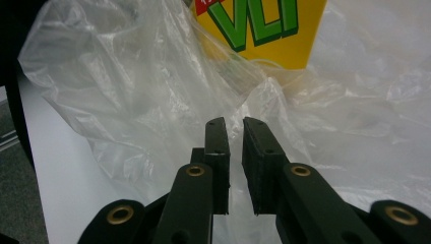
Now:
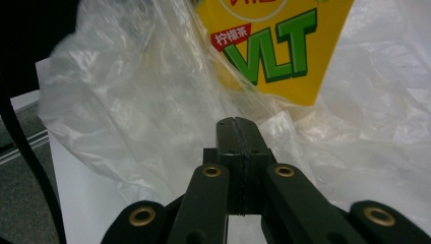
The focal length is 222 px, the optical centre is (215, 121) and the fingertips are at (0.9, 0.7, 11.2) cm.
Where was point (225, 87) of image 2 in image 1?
[210, 57]
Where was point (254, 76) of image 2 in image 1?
[242, 39]
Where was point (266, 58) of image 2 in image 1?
[254, 16]
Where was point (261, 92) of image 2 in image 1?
[248, 59]
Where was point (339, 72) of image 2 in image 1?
[331, 40]
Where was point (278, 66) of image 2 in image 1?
[266, 25]
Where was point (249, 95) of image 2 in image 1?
[235, 64]
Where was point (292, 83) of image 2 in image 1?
[282, 44]
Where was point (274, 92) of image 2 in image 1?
[263, 55]
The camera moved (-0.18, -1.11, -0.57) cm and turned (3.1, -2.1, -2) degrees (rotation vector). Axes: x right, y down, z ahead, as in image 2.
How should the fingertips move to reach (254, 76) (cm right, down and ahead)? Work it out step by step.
Same point in image 1: (242, 39)
Lens distortion: small
Without the rotation = (242, 39) rotated by (-3.1, 2.1, 2) degrees = (252, 53)
Shift in y = 53 - 76 = -23 px
Pixels from centre = 53 - 121 = -68 px
Depth = (focal length * move down - pixels from centre * move ahead) / shift = (222 * (-1.11) - (-68) * (-0.57)) / (-23) = (-246.42 - 38.76) / (-23) = -285.18 / (-23) = 12.4 cm
Right of the camera = (x - centre x) * depth / focal length = (254 - 215) * 12.4 / 222 = 2.2 cm
Down from the camera = (y - centre y) * depth / focal length = (76 - 121) * 12.4 / 222 = -2.5 cm
Offset = (right, down, depth) - fingertips = (2.2, -2.5, 12.4) - (0.9, 0.7, 11.2) = (1.3, -3.2, 1.2) cm
Between the fingers? no
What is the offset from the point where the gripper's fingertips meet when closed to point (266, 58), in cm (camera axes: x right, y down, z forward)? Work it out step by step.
Same point in image 1: (254, 16)
Lens distortion: small
Without the rotation = (254, 16) rotated by (-3.1, 2.1, 2) degrees = (265, 31)
Shift in y = 31 - 58 = -27 px
Pixels from centre = 31 - 121 = -90 px
Depth = (focal length * move down - pixels from centre * move ahead) / shift = (222 * (-1.11) - (-90) * (-0.57)) / (-27) = (-246.42 - 51.3) / (-27) = -297.72 / (-27) = 11.0 cm
Right of the camera = (x - centre x) * depth / focal length = (266 - 215) * 11.0 / 222 = 2.5 cm
Down from the camera = (y - centre y) * depth / focal length = (58 - 121) * 11.0 / 222 = -3.1 cm
Offset = (right, down, depth) - fingertips = (2.5, -3.1, 11.0) - (0.9, 0.7, 11.2) = (1.6, -3.8, -0.2) cm
Between the fingers? no
